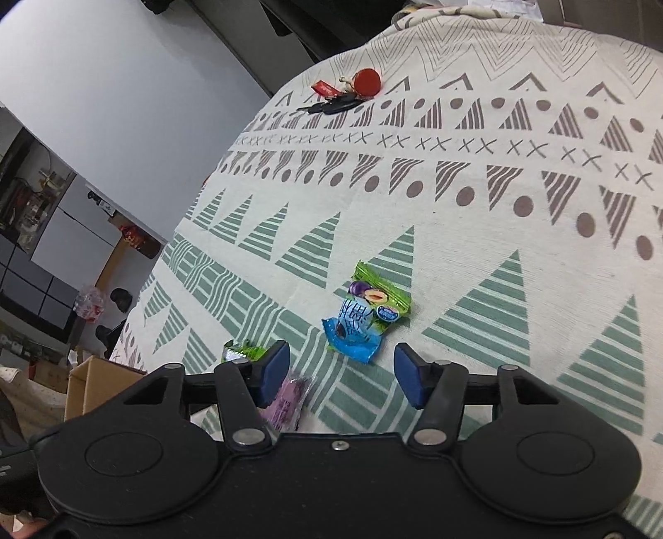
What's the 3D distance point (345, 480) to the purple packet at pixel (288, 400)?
Around 16.3 cm.

